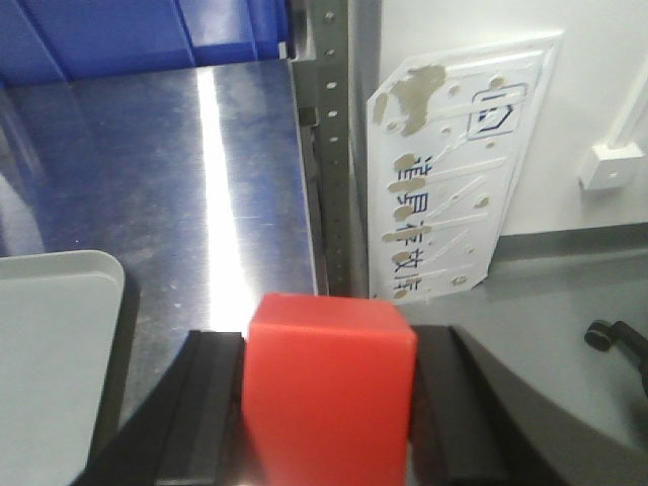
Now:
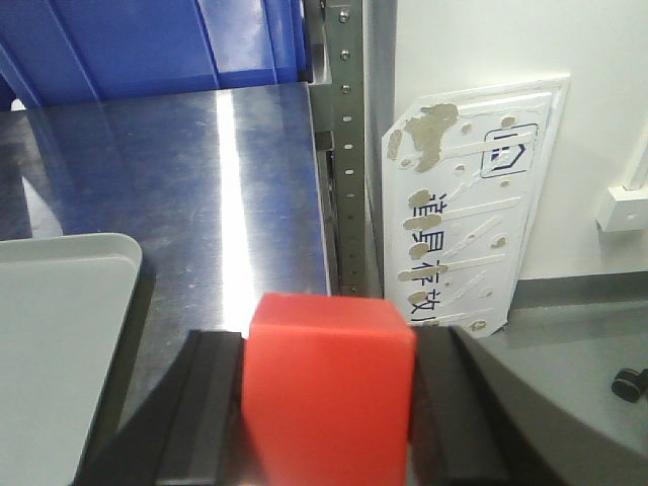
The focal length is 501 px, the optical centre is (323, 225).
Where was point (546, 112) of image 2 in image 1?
[536, 72]
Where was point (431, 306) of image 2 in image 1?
[414, 264]
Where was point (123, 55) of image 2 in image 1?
[88, 31]
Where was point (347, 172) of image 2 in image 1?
[332, 140]
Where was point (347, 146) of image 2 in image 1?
[331, 113]
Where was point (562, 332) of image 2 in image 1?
[539, 284]
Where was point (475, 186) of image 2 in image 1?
[460, 148]
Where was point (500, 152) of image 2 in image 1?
[487, 113]
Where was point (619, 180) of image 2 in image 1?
[604, 139]
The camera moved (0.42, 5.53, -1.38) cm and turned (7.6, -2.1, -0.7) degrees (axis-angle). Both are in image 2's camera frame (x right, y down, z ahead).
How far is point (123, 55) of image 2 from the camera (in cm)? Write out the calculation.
Match in image 1: (88, 31)
Lens distortion: small
Corrected for the turn = (88, 31) rotated by (-7.6, 2.1, 0.7) degrees = (121, 104)
Parallax in y = 104 - 55 = 49 px
Pixels from centre = 104 - 225 = -121 px
Depth = (focal length · move down - pixels from centre · move ahead) / parallax = (501 · 5.53 - (-121) · (-1.38)) / 49 = (2770.53 - 166.98) / 49 = 2603.55 / 49 = 53.1 cm
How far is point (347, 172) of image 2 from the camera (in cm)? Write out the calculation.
Match in image 1: (332, 140)
Lens distortion: small
Corrected for the turn = (332, 140) rotated by (-7.6, 2.1, 0.7) degrees = (351, 207)
Parallax in y = 207 - 172 = 35 px
Pixels from centre = 207 - 225 = -18 px
Depth = (focal length · move down - pixels from centre · move ahead) / parallax = (501 · 5.53 - (-18) · (-1.38)) / 35 = (2770.53 - 24.84) / 35 = 2745.69 / 35 = 78.4 cm
